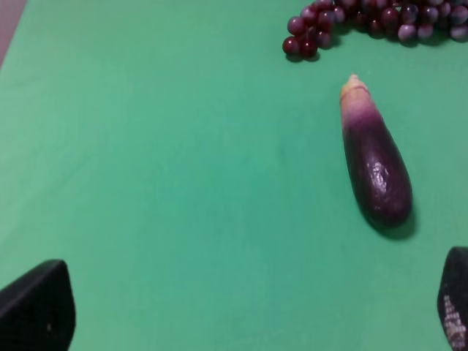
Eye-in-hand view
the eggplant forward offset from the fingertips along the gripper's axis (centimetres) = 22.9
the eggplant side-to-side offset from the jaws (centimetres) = 10.7 to the right
